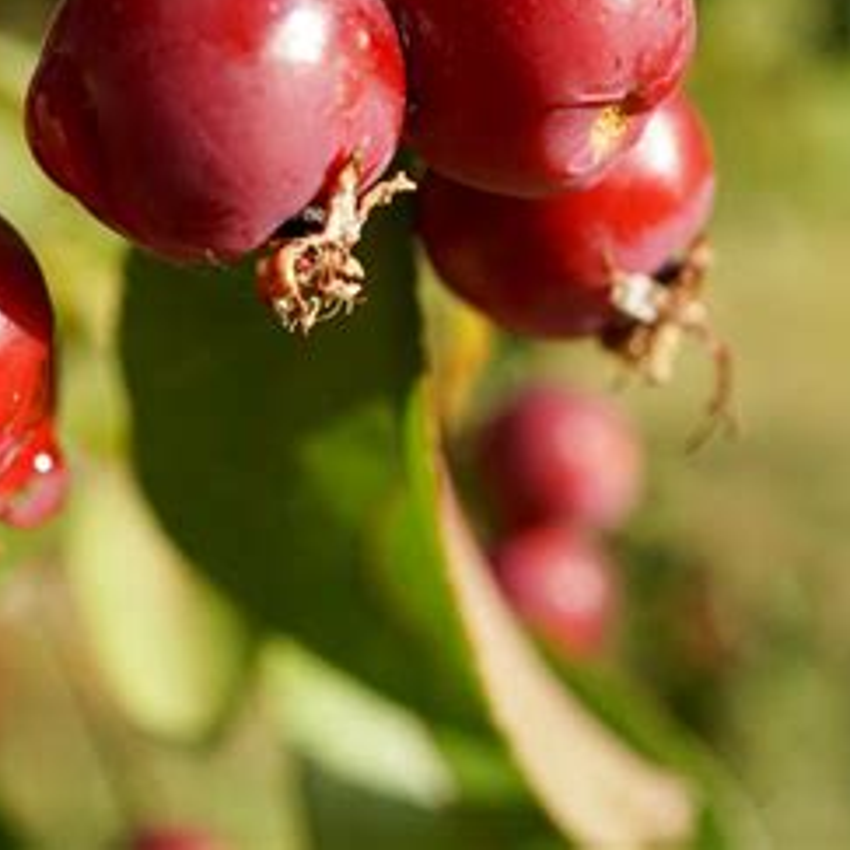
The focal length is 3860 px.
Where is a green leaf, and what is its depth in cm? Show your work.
Position in the image: (295, 463)
Edge pixels: (197, 271), (449, 718)
Apparent size = sqrt((449 - 197)^2 + (718 - 271)^2) = 513 px
True size: about 3.7 cm
Distance from the camera = focal length * true size / apparent size = 3860 * 3.7 / 513 = 27.8 cm
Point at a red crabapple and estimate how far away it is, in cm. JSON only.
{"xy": [225, 96], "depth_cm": 20.9}
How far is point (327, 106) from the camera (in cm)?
21.1
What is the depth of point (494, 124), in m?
0.220
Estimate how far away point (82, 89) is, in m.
0.212
